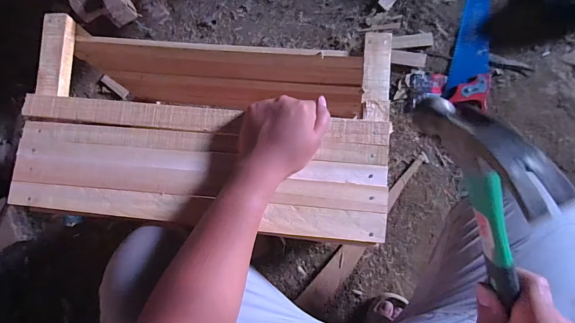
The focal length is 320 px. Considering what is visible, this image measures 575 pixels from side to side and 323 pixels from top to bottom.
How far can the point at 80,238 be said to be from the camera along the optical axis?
83.4 centimetres

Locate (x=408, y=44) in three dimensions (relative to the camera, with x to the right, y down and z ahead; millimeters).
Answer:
(293, -284, 823)

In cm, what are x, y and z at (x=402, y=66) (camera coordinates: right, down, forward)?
(27.8, -22.9, 81.7)

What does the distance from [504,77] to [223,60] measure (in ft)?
2.12

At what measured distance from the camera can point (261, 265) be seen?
2.544ft

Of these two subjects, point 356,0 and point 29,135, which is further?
point 356,0

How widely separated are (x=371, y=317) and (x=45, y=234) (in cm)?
82.7

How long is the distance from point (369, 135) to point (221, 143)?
0.20 metres

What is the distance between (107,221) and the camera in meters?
0.86

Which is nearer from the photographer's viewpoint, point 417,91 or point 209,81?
point 209,81

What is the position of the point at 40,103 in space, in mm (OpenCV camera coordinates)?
(-354, -83, 454)

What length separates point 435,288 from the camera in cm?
46.8

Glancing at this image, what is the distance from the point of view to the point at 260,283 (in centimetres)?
45.5

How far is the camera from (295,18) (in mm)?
839

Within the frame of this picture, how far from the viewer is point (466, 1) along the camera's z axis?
0.82m

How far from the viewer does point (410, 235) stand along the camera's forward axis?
0.77 m

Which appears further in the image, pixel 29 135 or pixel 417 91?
pixel 417 91

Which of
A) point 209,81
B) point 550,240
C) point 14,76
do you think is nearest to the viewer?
point 550,240

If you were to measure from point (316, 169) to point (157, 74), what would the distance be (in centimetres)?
41.6

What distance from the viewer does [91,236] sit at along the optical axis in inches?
33.11

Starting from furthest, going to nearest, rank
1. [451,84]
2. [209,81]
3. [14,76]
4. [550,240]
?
[14,76] → [451,84] → [209,81] → [550,240]

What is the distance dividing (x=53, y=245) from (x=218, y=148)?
2.219 ft

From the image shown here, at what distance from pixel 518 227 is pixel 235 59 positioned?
55.5cm
